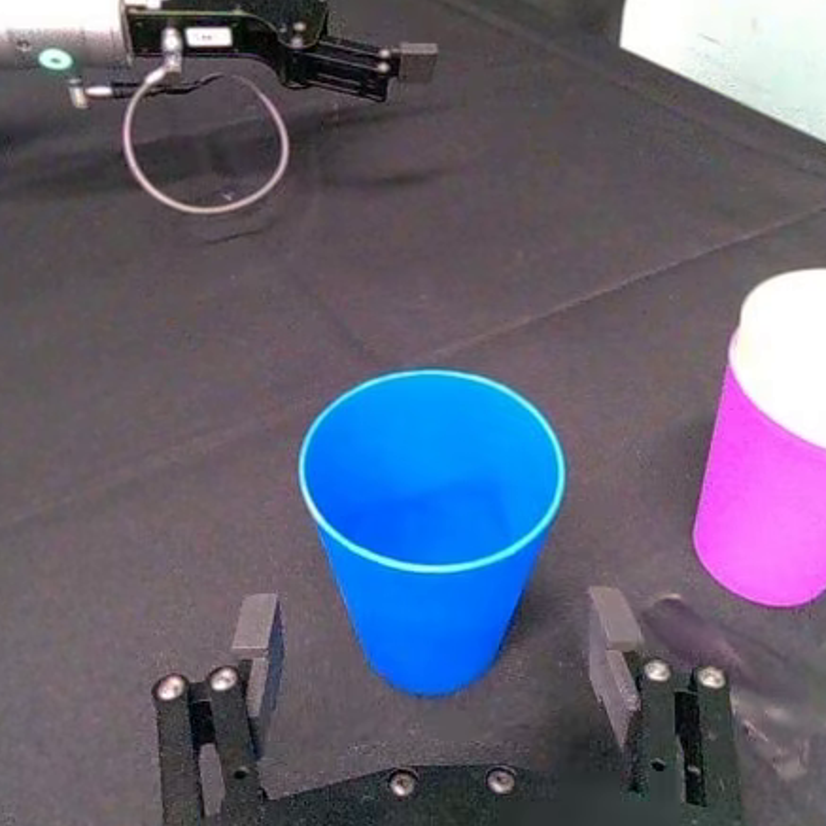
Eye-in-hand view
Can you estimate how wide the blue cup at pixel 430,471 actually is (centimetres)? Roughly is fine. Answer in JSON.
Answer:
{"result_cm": 6}
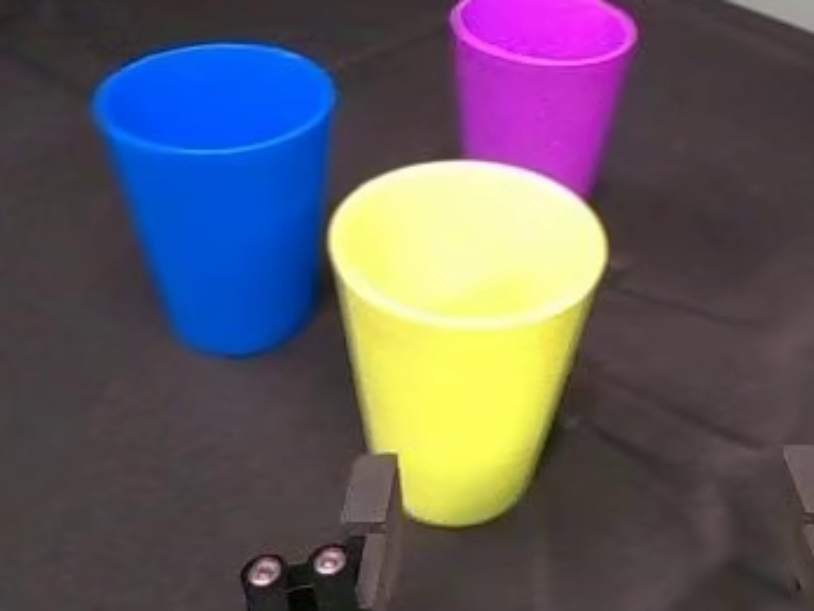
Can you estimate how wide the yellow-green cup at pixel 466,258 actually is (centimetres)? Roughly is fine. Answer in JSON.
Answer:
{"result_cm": 6}
